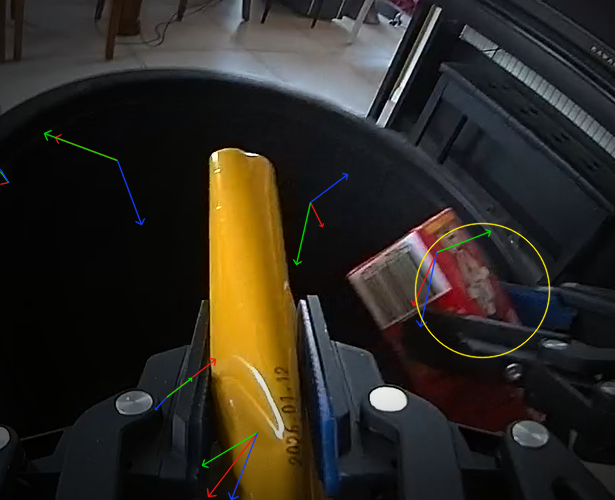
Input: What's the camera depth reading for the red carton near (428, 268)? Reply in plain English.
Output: Roughly 168 mm from the viewpoint.
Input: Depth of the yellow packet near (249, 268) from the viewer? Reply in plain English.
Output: I'd estimate 112 mm.
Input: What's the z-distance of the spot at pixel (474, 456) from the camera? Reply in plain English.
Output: Close to 76 mm.
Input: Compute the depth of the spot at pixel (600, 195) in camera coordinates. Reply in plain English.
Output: Close to 1172 mm.
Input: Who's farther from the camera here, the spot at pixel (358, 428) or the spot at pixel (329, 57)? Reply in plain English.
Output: The spot at pixel (329, 57) is further away.
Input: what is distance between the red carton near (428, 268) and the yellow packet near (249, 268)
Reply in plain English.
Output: It comes to 80 mm.
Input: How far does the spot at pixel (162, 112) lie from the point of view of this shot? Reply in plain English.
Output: That's 225 mm.
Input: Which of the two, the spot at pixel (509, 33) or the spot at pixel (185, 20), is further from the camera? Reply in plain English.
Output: The spot at pixel (185, 20).
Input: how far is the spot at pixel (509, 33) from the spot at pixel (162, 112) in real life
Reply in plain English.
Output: It's about 1482 mm.
